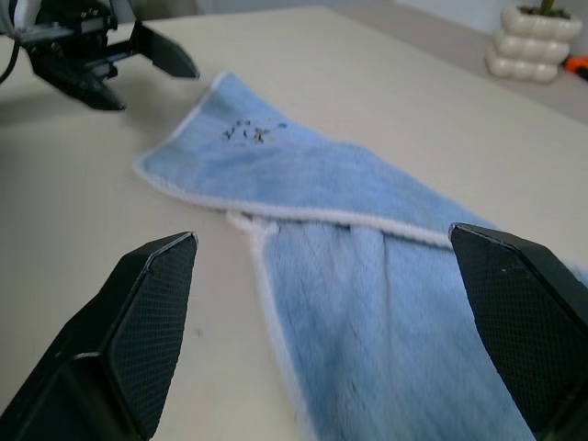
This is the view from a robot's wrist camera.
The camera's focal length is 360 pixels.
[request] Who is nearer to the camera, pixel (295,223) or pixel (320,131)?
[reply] Pixel (295,223).
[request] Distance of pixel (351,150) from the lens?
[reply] 0.328 metres.
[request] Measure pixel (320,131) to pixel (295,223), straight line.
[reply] 0.148 metres.
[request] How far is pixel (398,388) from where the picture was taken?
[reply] 0.175 metres.
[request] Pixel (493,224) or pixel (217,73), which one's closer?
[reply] Pixel (493,224).
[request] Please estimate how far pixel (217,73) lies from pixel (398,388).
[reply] 0.432 metres.
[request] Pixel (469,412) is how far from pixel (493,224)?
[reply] 0.152 metres.
